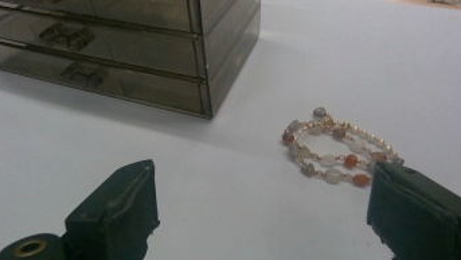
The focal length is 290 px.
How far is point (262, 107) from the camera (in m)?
0.244
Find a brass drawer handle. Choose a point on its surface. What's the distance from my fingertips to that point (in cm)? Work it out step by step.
Where the fingertips would meet: pixel (260, 178), depth ≈ 11.2 cm
Brass drawer handle: pixel (74, 38), depth ≈ 21.5 cm
Ahead = object depth − fingertip depth = 21.5 − 11.2 = 10.3 cm
Right of the fingertips ≈ -12.9 cm
Down from the fingertips ≈ -9.7 cm
Distance = √(ahead² + right² + down²) = √(10.3² + (-12.9)² + (-9.7)²) = 19.1 cm
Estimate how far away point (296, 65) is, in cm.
27.8
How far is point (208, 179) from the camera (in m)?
0.202
